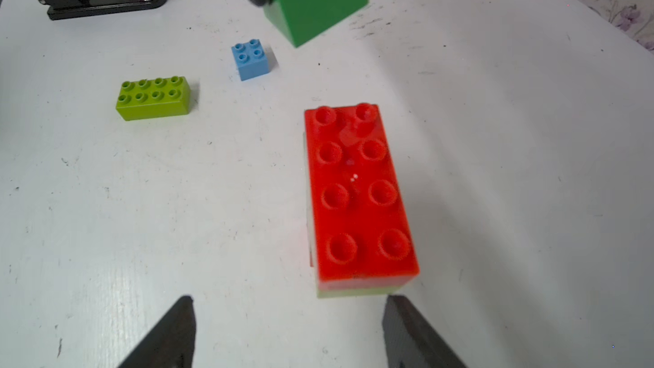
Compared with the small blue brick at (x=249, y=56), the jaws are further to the right in the image.
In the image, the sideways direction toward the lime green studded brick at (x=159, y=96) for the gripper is left.
